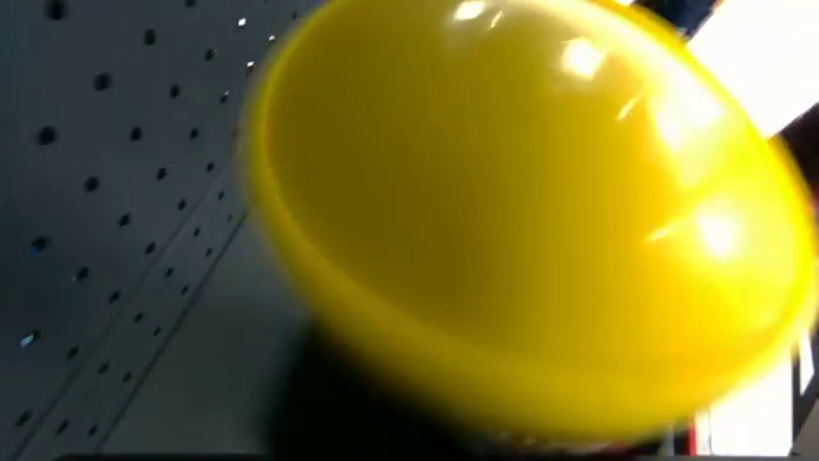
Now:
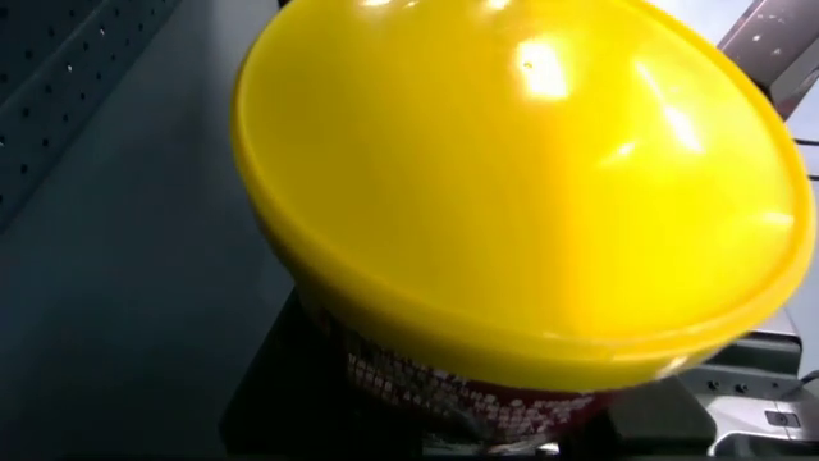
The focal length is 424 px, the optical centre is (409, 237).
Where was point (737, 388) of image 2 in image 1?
out of view
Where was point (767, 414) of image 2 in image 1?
out of view
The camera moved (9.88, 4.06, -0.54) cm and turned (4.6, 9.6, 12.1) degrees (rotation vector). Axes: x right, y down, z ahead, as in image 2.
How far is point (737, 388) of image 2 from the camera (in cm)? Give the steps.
Match in image 1: out of view, so can't triangulate
Depth by eye ≈ 41.3 cm
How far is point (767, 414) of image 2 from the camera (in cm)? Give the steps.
Match in image 1: out of view, so can't triangulate
Depth by eye ≈ 40.3 cm
